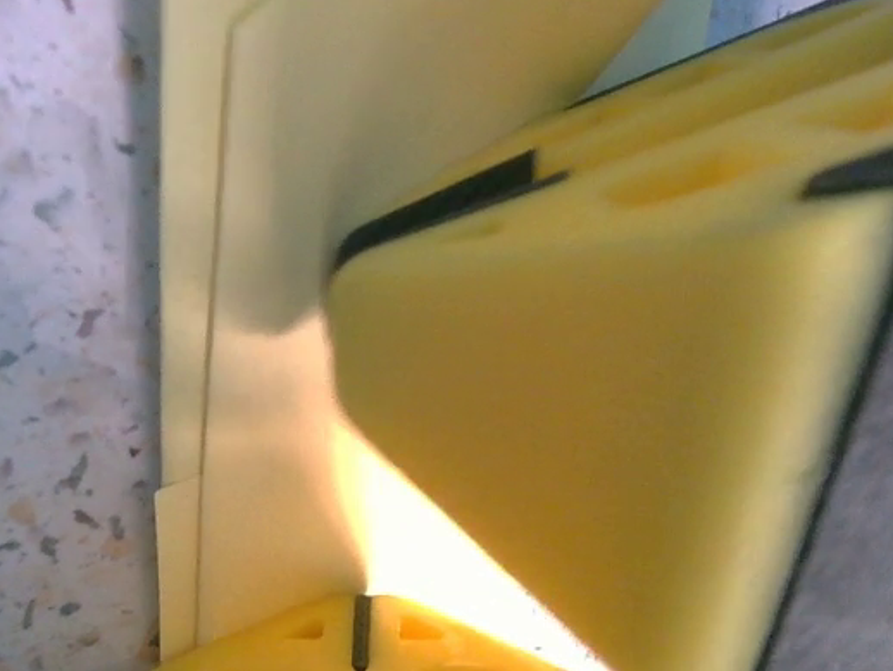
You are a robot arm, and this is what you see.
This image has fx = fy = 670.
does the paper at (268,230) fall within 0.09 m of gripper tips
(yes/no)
yes
